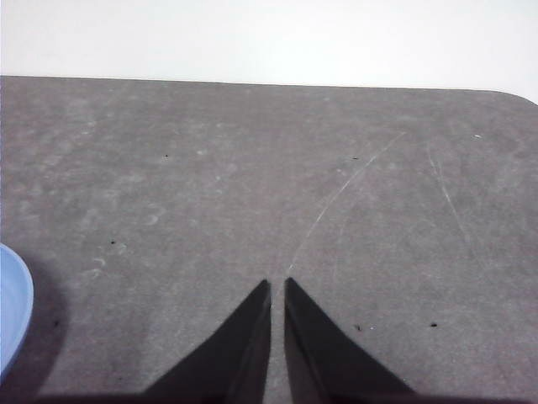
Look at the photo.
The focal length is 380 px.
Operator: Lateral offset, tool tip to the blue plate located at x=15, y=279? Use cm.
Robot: Roughly 17.1 centimeters to the left.
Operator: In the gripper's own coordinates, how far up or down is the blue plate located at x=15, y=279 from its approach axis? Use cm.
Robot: Shift 6.6 centimeters down.
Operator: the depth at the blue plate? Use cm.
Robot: Roughly 24.9 centimeters from the viewpoint.
